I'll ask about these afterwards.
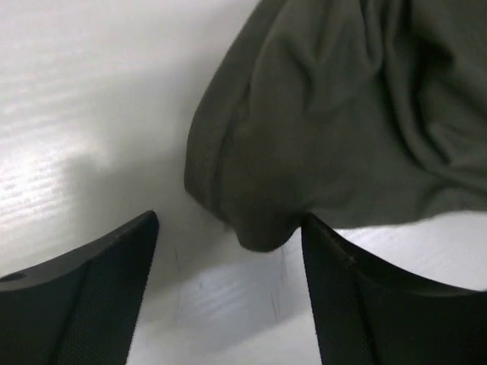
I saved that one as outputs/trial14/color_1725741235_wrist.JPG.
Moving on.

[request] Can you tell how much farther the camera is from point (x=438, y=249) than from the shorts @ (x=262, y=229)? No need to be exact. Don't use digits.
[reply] fifty-three millimetres
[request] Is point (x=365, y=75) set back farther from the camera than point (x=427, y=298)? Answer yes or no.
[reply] yes
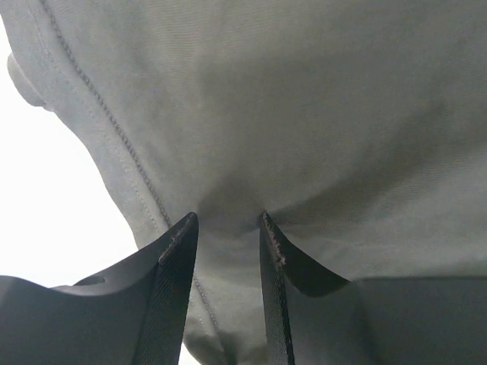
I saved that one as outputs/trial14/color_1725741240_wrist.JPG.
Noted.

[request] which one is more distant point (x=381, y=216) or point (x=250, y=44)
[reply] point (x=381, y=216)
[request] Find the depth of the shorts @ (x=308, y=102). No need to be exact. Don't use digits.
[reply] one hundred twenty-one millimetres
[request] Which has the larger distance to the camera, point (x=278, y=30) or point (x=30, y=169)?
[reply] point (x=30, y=169)
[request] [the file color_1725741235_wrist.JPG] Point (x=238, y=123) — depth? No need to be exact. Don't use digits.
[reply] one hundred forty-five millimetres
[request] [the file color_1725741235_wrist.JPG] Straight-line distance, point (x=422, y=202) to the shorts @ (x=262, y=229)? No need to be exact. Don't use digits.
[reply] ninety-one millimetres
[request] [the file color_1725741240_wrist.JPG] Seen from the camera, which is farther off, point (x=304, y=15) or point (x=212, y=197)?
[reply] point (x=212, y=197)
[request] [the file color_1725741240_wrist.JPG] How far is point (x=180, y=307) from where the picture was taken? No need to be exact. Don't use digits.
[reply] one hundred six millimetres
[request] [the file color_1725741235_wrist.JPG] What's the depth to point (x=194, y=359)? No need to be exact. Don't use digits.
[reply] one hundred sixty-four millimetres
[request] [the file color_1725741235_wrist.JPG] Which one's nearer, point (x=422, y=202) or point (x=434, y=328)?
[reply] point (x=434, y=328)
